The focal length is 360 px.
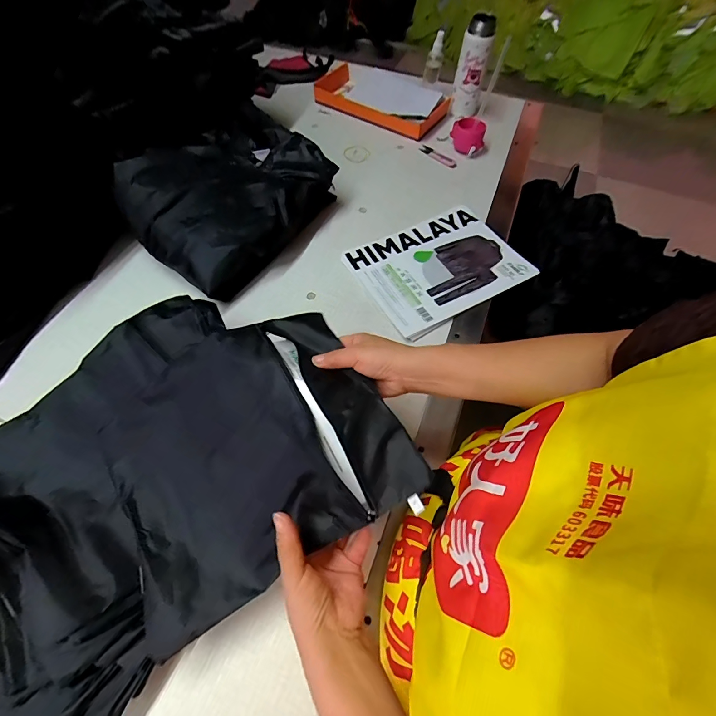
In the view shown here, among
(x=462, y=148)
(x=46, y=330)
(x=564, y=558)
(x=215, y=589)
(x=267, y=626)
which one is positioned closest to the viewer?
(x=564, y=558)

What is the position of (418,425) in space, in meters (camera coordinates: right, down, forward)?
(0.097, 0.109, 0.579)

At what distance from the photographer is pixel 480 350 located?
37.5 centimetres

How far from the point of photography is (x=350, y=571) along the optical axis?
339mm

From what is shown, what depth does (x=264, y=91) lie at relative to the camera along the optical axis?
36.27 inches

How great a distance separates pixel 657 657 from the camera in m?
0.124

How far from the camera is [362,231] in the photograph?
71.8 centimetres

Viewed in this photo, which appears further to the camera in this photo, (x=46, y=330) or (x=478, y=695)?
(x=46, y=330)

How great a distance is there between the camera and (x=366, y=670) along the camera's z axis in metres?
0.279

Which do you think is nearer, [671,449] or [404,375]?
[671,449]

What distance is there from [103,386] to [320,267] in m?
0.369

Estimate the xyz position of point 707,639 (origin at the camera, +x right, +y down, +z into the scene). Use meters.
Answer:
(0.109, 0.087, 0.112)

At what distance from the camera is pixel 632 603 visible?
13.4cm

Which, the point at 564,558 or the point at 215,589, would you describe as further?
the point at 215,589

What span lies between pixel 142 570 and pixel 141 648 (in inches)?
2.55

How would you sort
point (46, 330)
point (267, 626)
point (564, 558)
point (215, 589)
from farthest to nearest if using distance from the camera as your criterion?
1. point (46, 330)
2. point (267, 626)
3. point (215, 589)
4. point (564, 558)

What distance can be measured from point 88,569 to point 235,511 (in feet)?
0.501

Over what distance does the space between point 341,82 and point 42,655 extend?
127.4 centimetres

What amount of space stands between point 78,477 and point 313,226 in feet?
1.699

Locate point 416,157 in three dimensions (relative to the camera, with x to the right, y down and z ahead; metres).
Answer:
(0.137, -0.468, 0.841)

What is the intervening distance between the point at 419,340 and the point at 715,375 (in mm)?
397

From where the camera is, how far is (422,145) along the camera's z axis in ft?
2.719

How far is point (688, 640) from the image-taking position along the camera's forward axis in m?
0.116
